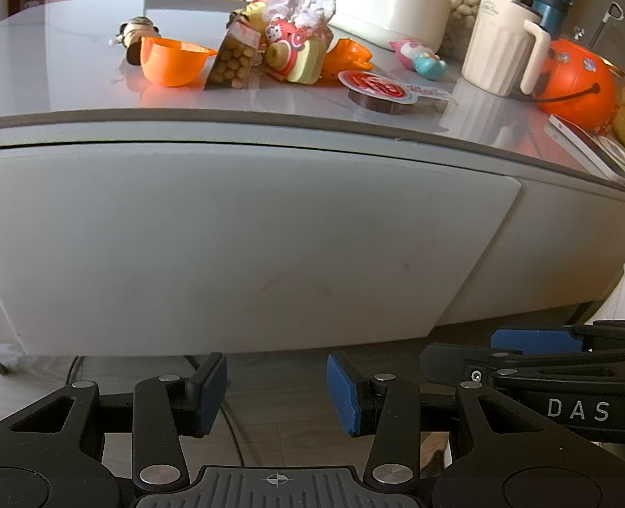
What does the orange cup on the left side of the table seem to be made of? Shiny plastic
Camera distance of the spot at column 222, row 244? 28.3 centimetres
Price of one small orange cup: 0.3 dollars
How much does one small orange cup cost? 0.3 dollars
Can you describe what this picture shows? A black gripper with blue pads is in front of a white table that holds orange cups, small toys, a cream-coloured jug and other items.
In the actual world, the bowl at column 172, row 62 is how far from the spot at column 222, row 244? 13.5 centimetres
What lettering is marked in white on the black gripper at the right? The letters "DAS" are marked on it in white.
